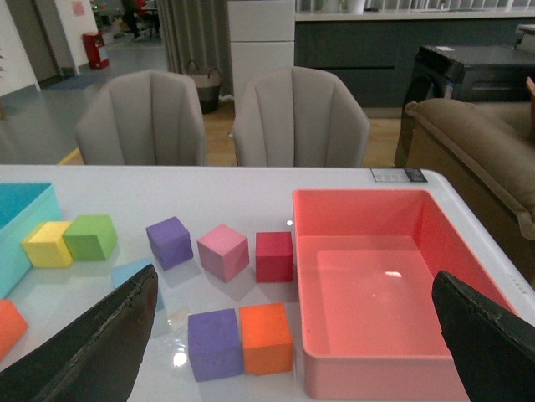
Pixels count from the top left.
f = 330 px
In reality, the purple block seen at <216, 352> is 6.0 centimeters wide.
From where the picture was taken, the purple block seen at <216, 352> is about 39.0 centimeters away.
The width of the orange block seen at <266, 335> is 5.9 centimeters.
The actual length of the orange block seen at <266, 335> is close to 8.4 centimeters.
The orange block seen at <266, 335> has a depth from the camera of 40.8 centimeters.
